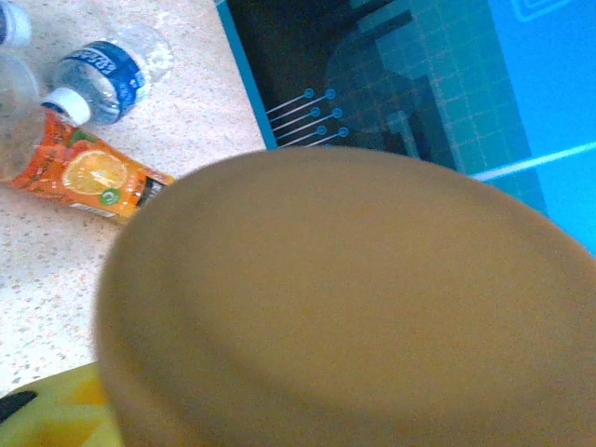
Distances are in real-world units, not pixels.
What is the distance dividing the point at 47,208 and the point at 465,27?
0.615m

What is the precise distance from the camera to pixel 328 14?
635 millimetres

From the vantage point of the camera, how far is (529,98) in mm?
553

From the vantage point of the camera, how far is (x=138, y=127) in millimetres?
403

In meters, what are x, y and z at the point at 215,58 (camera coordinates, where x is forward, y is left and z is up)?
(0.590, 0.135, 0.270)

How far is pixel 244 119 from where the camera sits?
2.039ft

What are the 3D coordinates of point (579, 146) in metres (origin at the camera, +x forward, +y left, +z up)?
(0.543, -0.427, 0.116)

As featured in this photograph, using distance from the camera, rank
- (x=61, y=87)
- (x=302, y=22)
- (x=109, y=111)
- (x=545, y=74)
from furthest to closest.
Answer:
1. (x=302, y=22)
2. (x=545, y=74)
3. (x=109, y=111)
4. (x=61, y=87)

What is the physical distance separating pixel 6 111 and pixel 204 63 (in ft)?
1.152

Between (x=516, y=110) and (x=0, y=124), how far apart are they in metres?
0.643

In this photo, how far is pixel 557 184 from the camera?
56.6 cm

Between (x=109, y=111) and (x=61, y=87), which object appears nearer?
(x=61, y=87)

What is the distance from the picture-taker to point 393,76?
2.031ft

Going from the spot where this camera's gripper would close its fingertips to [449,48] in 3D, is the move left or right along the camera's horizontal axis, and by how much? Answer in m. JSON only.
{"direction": "right", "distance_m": 0.242}

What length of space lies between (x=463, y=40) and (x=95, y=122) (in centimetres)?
54.4

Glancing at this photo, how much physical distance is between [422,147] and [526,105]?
0.164 meters

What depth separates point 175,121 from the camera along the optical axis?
461 mm

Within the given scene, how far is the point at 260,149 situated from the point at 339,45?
0.233 metres

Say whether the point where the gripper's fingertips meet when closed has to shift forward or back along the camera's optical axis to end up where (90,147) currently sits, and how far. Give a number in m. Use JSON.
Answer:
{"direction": "forward", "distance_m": 0.178}

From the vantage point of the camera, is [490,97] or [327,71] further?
[327,71]

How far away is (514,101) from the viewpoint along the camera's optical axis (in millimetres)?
561

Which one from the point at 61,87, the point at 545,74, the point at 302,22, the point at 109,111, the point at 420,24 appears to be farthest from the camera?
the point at 302,22

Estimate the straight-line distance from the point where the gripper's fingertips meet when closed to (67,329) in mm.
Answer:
265

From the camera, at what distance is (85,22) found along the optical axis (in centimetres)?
37.6

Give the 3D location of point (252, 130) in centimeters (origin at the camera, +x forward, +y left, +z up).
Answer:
(63.7, 7.9, 16.2)

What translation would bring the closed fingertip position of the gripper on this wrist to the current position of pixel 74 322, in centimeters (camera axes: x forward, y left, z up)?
(19.3, 17.9, -4.5)

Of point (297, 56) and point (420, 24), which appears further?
point (297, 56)
